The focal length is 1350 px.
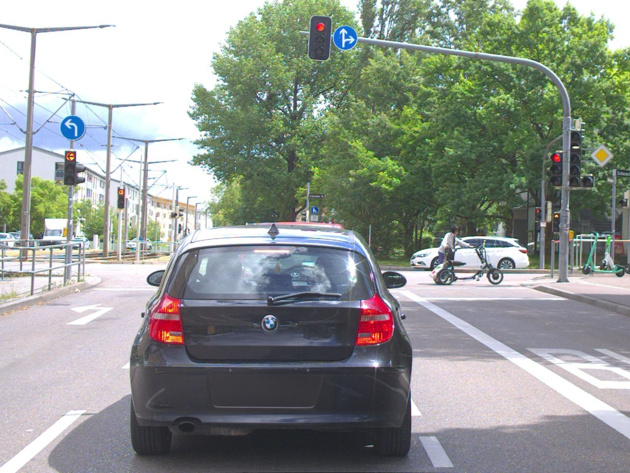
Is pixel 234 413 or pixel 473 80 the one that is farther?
pixel 473 80

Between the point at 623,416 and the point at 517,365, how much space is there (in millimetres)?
3709

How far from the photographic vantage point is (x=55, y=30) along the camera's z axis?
5586cm

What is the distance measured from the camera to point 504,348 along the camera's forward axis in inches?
630

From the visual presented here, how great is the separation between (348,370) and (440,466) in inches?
41.5

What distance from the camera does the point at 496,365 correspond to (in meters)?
13.9

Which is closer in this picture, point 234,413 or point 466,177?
point 234,413

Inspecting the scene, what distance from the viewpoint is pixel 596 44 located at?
59105mm

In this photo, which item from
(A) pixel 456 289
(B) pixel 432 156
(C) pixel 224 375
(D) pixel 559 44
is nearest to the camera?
(C) pixel 224 375

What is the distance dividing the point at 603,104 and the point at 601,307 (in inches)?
1432

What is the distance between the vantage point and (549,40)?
61187mm

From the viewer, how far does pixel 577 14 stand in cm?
6257

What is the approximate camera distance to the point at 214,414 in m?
7.62

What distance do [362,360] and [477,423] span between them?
2.40m

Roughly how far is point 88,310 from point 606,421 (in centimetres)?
1280

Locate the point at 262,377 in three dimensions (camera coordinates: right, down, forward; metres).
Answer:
(-0.29, 0.77, 7.40)

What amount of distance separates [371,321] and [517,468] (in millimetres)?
1357

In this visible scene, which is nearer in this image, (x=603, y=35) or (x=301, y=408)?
(x=301, y=408)

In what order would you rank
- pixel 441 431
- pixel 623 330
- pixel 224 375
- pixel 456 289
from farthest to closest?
pixel 456 289, pixel 623 330, pixel 441 431, pixel 224 375

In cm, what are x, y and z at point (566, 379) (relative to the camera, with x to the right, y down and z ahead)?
(239, 135, 1280)

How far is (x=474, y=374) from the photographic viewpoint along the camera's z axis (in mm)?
13108

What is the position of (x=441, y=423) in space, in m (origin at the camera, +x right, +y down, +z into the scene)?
(0.91, 1.34, 9.74)

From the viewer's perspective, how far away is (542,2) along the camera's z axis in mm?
61704
